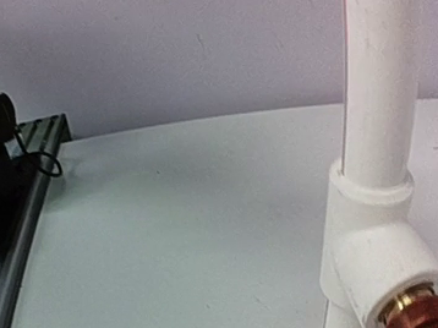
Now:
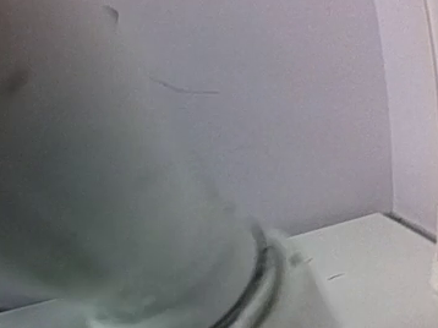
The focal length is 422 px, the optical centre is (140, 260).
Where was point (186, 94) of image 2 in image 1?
out of view
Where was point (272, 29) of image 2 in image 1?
out of view
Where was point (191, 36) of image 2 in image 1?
out of view
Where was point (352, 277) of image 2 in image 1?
out of view
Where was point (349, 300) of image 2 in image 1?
out of view
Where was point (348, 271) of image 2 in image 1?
out of view
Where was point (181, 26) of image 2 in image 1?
out of view
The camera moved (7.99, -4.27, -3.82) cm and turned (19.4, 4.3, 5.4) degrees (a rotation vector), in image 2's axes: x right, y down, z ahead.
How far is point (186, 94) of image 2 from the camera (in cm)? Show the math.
Same point in image 1: out of view, so can't triangulate
Depth by eye ≈ 59.8 cm
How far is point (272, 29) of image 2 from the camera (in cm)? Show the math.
Same point in image 1: out of view, so can't triangulate
Depth by eye ≈ 57.1 cm
